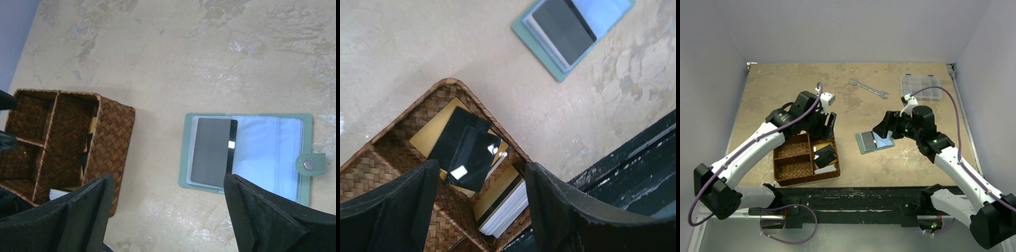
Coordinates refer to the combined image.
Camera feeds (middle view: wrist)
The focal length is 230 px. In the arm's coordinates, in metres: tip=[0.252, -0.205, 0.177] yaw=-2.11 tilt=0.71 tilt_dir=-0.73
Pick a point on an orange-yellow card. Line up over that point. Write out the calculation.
Orange-yellow card: at (425, 136)
Where the gripper would land: (466, 128)
Error right in the picture ≈ -0.056 m
Error up in the picture ≈ -0.010 m
Picture right, in the arm's axes = (cos(yaw), sin(yaw)) = (cos(-2.11), sin(-2.11)) = (-0.513, -0.858)
Picture up, in the arm's axes = (-sin(yaw), cos(yaw)) = (0.858, -0.513)
Move = error right × picture right + error up × picture up = -0.056 × (-0.513, -0.858) + (-0.010) × (0.858, -0.513) = (0.020, 0.053) m
Goal = tip + move = (0.252, -0.205) + (0.020, 0.053) = (0.272, -0.152) m
Distance to move = √(0.020² + 0.053²) = 0.057 m
Lined up before the move (within 0.02 m)? 0.057 ≥ 0.02, so no
